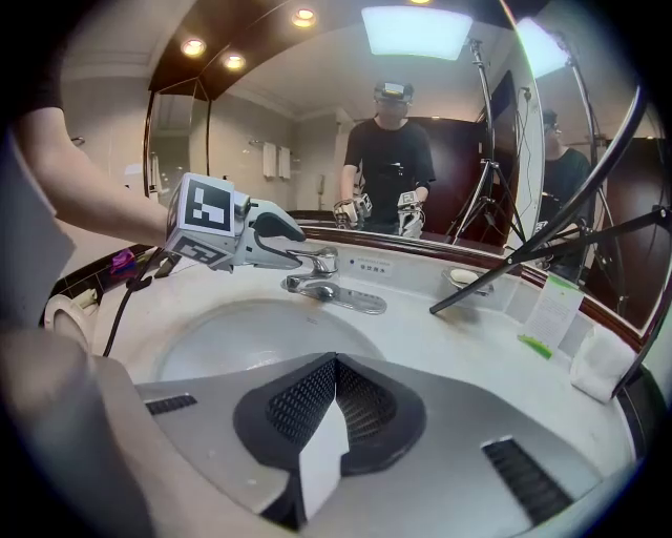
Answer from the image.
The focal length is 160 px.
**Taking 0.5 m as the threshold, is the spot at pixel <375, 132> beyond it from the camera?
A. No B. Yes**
B

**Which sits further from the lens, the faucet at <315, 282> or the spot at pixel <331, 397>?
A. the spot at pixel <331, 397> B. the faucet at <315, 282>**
B

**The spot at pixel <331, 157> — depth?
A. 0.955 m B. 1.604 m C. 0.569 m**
B

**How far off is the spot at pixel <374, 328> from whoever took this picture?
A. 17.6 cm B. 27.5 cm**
B

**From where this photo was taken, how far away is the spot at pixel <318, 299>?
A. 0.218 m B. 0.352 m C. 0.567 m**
B

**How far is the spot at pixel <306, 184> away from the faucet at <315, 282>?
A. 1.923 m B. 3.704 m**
A

